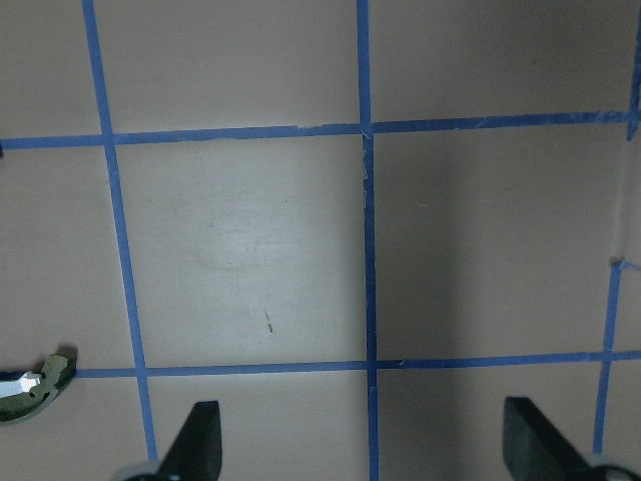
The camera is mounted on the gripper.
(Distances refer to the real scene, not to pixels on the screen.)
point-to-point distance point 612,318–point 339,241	11.3 inches
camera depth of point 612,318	18.3 inches
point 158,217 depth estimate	17.6 inches
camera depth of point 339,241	17.7 inches
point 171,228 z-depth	17.7 inches
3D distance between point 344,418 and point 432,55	14.6 inches
